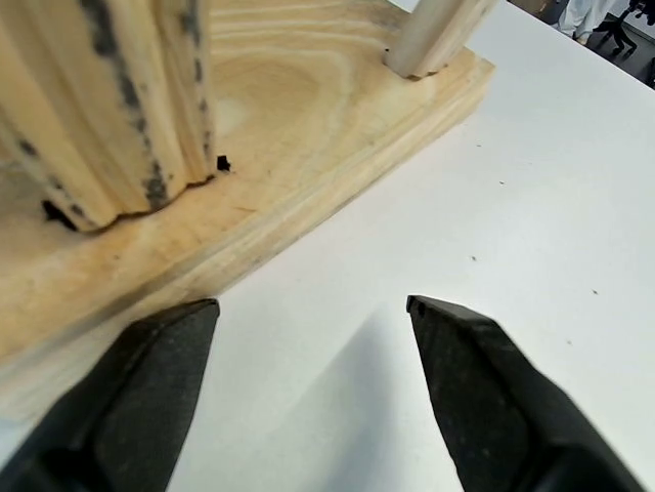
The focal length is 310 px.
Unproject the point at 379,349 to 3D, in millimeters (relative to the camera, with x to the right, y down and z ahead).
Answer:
(20, 29, 113)

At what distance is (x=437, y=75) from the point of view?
6.55 inches

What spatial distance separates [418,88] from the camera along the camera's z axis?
0.156 metres

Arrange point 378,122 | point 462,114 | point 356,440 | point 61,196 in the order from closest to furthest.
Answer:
point 61,196, point 356,440, point 378,122, point 462,114

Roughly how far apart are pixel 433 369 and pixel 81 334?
9.0cm

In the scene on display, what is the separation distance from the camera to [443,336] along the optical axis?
0.078m

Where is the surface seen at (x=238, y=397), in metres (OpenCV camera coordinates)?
(-0.027, 0.040, 0.098)

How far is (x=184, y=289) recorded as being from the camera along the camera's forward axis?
91mm

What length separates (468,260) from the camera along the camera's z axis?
0.466 ft

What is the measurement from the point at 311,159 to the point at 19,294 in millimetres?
91

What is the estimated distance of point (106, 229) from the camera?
0.083 meters

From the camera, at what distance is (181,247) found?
0.278ft

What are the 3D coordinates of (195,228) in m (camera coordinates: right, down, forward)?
(-0.037, -0.012, 0.089)

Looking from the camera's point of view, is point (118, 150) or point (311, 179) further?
point (311, 179)

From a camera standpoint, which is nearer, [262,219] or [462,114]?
[262,219]

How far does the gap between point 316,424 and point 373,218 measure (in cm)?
8.8

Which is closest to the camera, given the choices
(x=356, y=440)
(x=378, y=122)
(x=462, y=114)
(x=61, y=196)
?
(x=61, y=196)

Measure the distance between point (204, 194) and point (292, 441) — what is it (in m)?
0.080

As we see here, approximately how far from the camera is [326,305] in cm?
11.7

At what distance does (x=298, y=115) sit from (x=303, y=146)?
19mm

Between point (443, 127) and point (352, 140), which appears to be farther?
point (443, 127)

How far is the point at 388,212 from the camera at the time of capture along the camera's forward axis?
0.480 ft

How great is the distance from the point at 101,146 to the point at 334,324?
0.276ft
